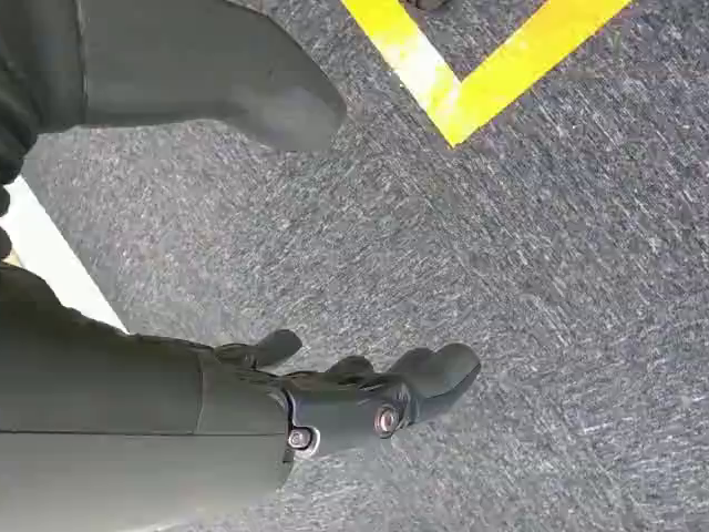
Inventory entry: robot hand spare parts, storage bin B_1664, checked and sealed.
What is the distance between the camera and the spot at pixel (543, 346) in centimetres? The depth is 64.9 centimetres.
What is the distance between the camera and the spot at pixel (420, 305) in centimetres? Its depth is about 72.7 centimetres.
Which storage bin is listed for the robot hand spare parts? The spare parts are listed in storage bin B_1664.
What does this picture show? Dark robotic fingers reach in from the left over a speckled grey carpet with a yellow V-shaped marking at the top.
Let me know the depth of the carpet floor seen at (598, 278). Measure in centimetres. The camera is 58.2 centimetres from the carpet floor seen at (598, 278).
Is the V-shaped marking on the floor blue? No, it's yellow.
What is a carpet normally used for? It is used to cover a floor and make it softer and quieter to walk on.
